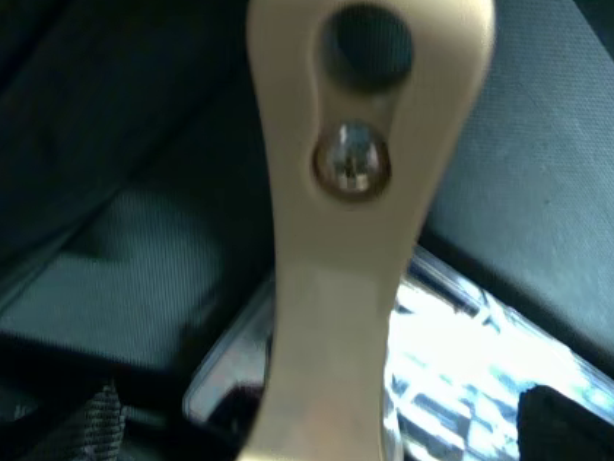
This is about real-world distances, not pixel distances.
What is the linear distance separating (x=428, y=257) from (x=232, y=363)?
64 millimetres

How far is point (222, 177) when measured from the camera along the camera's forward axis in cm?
12.1

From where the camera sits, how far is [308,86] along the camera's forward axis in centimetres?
5.7

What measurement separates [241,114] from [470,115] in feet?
0.180

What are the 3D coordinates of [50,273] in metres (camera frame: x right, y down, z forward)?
(-0.072, 0.012, 0.134)

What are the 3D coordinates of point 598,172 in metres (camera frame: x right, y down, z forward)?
(0.072, -0.014, 0.114)

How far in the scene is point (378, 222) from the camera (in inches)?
2.51

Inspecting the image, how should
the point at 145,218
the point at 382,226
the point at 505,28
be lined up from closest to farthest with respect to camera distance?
1. the point at 382,226
2. the point at 505,28
3. the point at 145,218

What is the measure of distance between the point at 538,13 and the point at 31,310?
0.153m

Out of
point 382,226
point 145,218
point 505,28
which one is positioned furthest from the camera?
point 145,218

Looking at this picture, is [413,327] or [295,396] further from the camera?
[413,327]

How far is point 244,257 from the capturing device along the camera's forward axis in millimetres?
127

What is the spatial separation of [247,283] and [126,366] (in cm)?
4.7

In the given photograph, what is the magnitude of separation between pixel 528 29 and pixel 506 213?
0.043m

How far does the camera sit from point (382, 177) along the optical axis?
6.1 centimetres

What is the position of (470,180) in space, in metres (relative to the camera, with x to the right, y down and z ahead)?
(0.040, -0.012, 0.116)

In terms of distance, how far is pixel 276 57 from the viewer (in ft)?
0.185

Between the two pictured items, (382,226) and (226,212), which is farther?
(226,212)

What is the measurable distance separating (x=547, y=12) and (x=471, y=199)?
4.5 centimetres

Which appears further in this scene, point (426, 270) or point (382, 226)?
point (426, 270)

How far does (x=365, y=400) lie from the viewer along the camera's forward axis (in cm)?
7.8

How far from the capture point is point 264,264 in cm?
12.8

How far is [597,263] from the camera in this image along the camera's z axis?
12.1 centimetres
